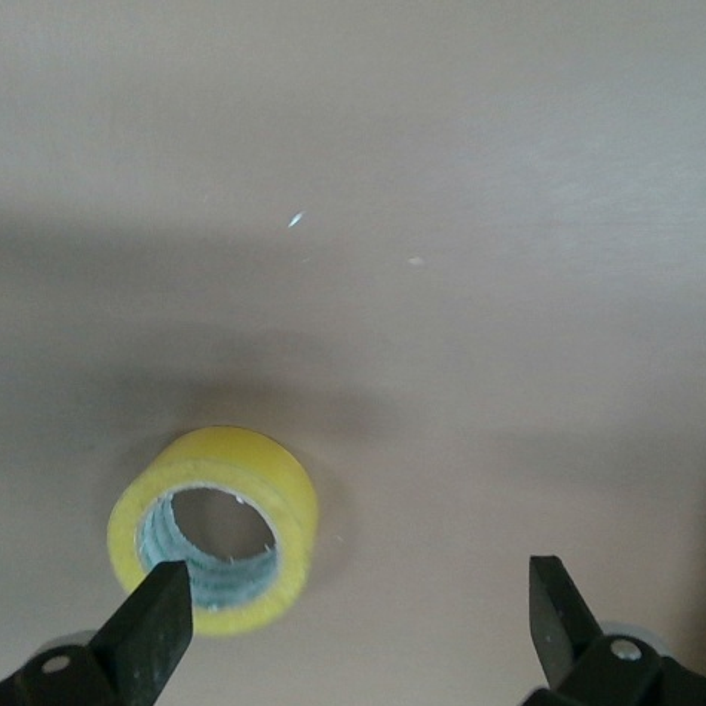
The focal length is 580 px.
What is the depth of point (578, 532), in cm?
35.6
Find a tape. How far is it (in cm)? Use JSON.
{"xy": [238, 595], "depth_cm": 30.7}
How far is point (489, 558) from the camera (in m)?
0.359
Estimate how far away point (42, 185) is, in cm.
29.6
